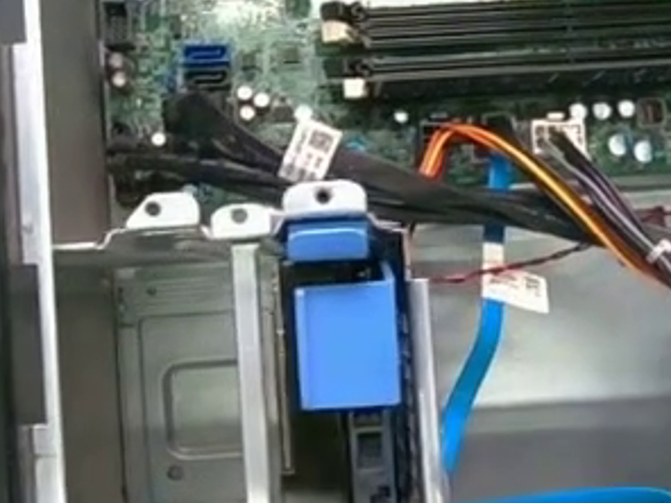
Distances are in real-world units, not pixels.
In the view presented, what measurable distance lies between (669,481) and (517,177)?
144 millimetres

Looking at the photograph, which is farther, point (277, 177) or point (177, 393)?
point (177, 393)

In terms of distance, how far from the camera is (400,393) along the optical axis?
0.638 feet

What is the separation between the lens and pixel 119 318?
1.129 feet

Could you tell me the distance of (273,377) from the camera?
0.198 meters

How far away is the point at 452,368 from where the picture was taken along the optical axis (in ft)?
1.147

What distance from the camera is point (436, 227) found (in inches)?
11.35

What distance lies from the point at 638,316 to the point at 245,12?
7.53 inches

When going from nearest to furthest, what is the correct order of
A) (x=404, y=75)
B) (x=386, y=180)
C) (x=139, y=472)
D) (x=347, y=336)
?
(x=347, y=336)
(x=386, y=180)
(x=404, y=75)
(x=139, y=472)

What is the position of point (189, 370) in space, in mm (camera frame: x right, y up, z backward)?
(-55, -45, -343)

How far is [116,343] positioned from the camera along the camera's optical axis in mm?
343

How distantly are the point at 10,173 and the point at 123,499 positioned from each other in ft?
0.610

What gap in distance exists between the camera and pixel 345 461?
19.5 centimetres

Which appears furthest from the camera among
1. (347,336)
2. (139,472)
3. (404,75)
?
(139,472)

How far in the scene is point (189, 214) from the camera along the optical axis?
19.0cm

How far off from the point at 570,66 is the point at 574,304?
0.095m

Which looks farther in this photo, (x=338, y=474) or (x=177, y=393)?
(x=177, y=393)

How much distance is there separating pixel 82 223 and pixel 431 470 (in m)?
0.142

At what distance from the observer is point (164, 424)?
1.122 feet

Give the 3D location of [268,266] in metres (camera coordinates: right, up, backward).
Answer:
(-0.015, -0.003, -0.198)

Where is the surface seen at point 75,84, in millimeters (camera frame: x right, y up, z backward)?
(-81, 52, -283)

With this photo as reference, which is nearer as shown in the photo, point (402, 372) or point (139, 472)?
point (402, 372)

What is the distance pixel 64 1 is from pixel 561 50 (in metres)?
0.172
